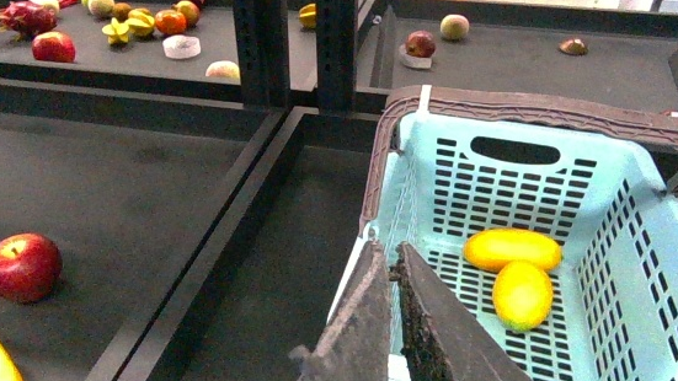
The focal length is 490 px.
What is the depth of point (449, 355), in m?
0.069
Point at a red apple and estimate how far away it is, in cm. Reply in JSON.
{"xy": [22, 268], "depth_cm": 58.1}
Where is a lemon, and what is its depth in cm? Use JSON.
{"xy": [523, 294], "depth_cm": 53.7}
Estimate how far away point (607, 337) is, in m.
0.503
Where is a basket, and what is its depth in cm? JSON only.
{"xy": [631, 342], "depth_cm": 45.4}
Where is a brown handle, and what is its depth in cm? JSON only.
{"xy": [660, 130], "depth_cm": 37.9}
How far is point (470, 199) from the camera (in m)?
0.643
